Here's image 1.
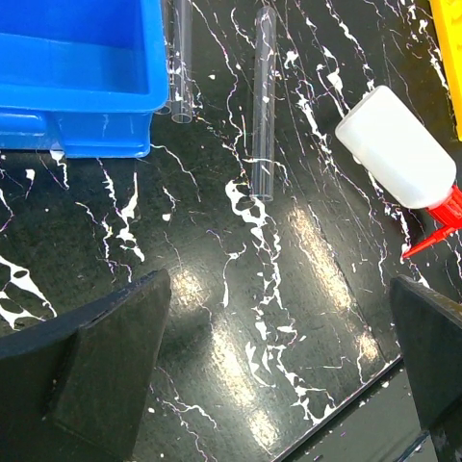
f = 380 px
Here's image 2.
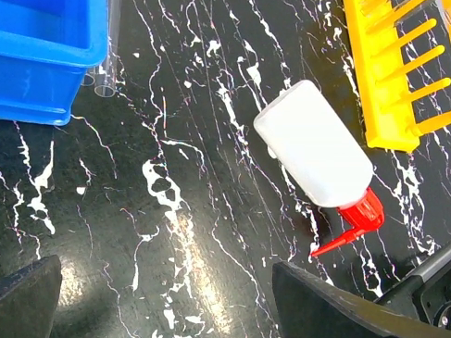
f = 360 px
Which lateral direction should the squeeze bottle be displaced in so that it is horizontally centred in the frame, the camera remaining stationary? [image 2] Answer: left
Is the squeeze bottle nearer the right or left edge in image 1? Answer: right
